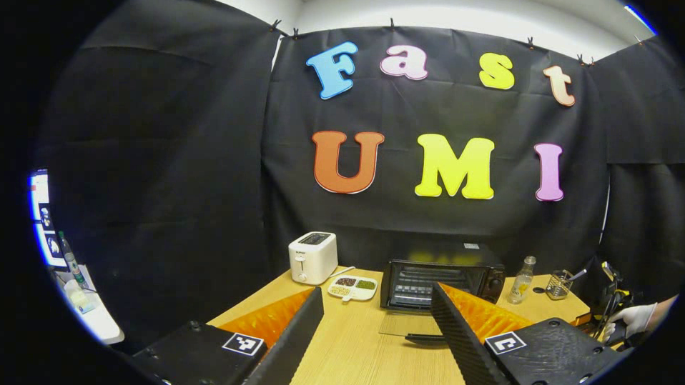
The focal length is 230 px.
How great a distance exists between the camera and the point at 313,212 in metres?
1.05

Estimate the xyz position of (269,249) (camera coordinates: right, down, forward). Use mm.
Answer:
(-377, 324, 1093)

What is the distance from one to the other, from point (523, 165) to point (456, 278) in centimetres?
65.6

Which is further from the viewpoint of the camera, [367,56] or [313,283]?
[367,56]

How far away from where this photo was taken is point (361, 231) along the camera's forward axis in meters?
1.00

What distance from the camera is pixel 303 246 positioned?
0.76m

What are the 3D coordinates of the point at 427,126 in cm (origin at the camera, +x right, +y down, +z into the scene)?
(38.5, -34.9, 96.1)

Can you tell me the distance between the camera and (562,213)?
2.341 ft

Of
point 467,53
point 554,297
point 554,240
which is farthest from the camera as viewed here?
point 467,53

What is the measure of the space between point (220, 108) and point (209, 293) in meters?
0.89

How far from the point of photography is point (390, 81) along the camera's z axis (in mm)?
984

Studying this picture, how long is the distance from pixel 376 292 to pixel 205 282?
714 mm

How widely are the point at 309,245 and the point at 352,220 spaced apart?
304 millimetres

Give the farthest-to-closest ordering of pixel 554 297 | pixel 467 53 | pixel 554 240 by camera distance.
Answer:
1. pixel 467 53
2. pixel 554 240
3. pixel 554 297

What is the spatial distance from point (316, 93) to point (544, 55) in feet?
4.58

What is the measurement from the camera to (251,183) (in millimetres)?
999

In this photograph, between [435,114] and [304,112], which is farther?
[304,112]

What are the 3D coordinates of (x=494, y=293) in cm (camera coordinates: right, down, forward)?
(41.4, 33.0, 48.0)

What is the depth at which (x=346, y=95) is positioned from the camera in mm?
1044

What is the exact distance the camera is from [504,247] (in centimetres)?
81.5

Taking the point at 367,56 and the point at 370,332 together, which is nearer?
the point at 370,332

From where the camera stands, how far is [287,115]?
104.1 centimetres

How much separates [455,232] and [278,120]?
1015 millimetres
